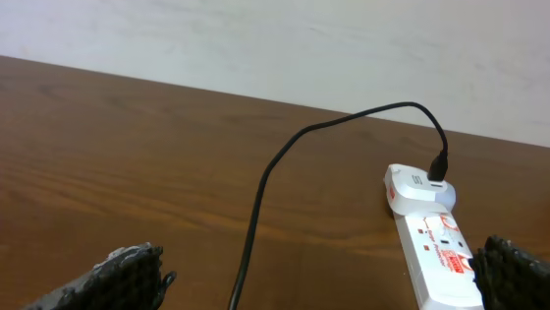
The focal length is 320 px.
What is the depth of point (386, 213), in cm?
37.8
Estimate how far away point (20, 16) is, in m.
0.561
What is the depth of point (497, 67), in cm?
56.8
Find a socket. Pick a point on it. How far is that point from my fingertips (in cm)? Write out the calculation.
Where the fingertips would meet: at (310, 272), depth ≈ 9.5 cm
Socket: at (438, 260), depth ≈ 29.6 cm
Ahead = object depth - fingertip depth = 29.6 - 9.5 = 20.1 cm
Right of the fingertips ≈ 11.9 cm
Down from the fingertips ≈ 6.3 cm
Total distance = √(ahead² + right² + down²) = √(20.1² + 11.9² + 6.3²) = 24.2 cm
